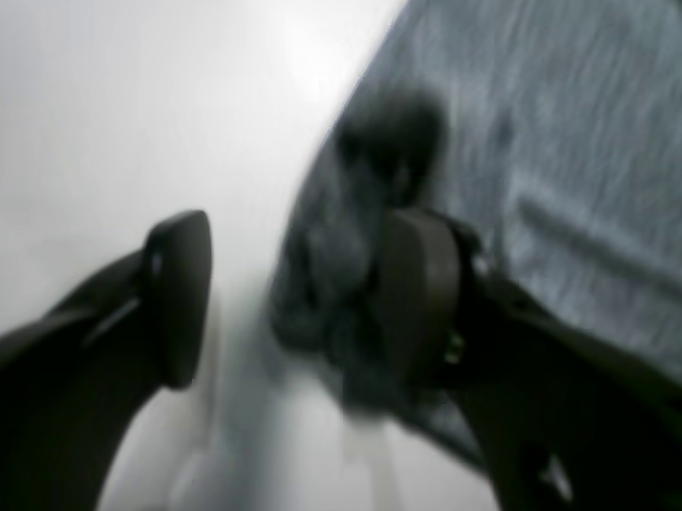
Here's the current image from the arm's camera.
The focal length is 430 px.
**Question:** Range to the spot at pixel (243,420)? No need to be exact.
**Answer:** 16 centimetres

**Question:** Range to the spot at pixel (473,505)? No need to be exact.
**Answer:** 20 centimetres

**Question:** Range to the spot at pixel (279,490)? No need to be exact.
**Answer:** 16 centimetres

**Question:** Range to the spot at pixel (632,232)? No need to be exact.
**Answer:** 19 centimetres

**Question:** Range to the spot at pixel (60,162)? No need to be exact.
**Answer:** 13 centimetres

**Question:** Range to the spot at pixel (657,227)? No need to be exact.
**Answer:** 20 centimetres

